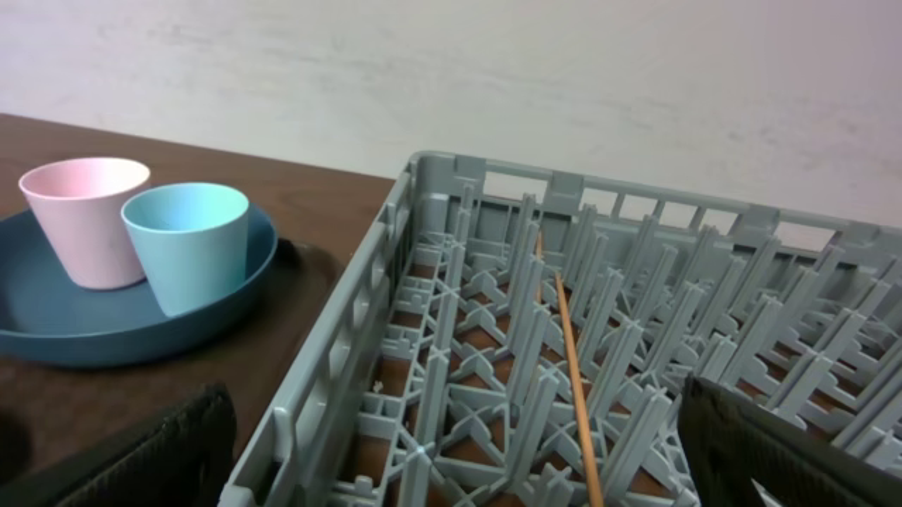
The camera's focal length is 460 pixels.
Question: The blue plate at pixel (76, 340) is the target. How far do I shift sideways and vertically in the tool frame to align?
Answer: left 20.4 cm and down 7.6 cm

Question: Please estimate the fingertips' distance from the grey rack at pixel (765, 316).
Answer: 31.2 cm

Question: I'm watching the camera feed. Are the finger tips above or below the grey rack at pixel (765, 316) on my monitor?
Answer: below

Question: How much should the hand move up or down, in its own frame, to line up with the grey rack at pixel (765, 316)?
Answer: down 10.0 cm

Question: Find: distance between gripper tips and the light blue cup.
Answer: 31.5 cm

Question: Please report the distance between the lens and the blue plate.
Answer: 24.8 cm

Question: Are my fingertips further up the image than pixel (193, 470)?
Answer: yes

